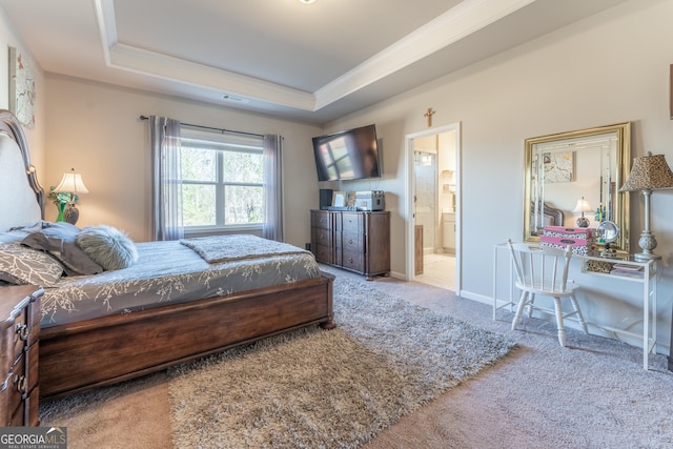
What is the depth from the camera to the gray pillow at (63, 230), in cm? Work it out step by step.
Edges: (41, 223), (80, 232)
Actual size across the line of sight ≈ 27.7 cm
Apparent size = √((80 - 41)² + (232 - 223)²) = 40 px
Focal length ≈ 290 px
Depth = focal length × actual size / apparent size = 290 × 27.7 / 40 = 200.8 cm
